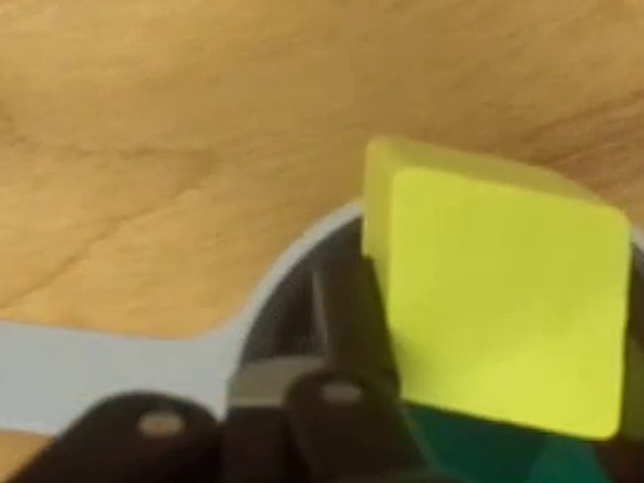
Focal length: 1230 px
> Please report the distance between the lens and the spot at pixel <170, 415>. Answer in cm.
11.9
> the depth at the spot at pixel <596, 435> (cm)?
15.1
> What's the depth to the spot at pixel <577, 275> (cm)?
14.8
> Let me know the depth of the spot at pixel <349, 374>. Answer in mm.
131
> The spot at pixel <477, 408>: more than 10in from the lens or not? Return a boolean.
false
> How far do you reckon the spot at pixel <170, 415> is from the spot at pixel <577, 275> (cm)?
5.5
